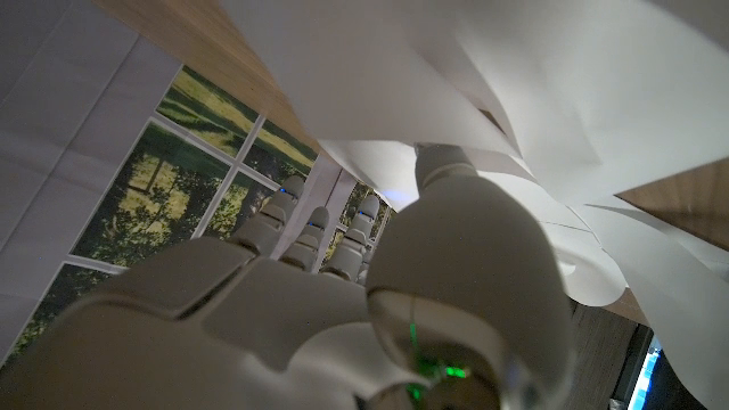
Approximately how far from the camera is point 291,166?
0.46m

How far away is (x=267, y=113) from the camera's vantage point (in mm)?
395

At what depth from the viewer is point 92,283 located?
34.5 cm

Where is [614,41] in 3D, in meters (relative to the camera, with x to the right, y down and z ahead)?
(0.060, -0.039, 0.062)

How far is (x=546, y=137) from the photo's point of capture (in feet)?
0.33

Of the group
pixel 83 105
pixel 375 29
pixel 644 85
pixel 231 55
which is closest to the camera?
pixel 644 85

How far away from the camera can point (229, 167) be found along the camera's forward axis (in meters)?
0.41

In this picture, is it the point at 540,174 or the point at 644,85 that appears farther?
the point at 540,174

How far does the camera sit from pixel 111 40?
310mm

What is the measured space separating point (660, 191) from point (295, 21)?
0.20 m

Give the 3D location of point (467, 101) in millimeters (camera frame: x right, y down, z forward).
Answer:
(45, -47, 115)

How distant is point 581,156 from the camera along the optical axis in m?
0.09

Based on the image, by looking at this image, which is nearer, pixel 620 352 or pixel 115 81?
pixel 115 81

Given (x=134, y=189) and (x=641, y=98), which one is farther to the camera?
(x=134, y=189)

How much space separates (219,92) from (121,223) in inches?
8.51

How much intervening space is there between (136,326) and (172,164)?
0.40 meters

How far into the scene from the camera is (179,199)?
0.38m

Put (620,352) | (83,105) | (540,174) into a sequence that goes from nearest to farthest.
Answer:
(540,174) < (83,105) < (620,352)

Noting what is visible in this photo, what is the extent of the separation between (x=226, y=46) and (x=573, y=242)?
39.6 cm

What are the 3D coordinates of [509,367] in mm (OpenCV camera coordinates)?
(24, 24, 43)

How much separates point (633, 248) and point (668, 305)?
38 mm

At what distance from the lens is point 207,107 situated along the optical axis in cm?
37.7

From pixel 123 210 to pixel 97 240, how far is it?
0.155 ft
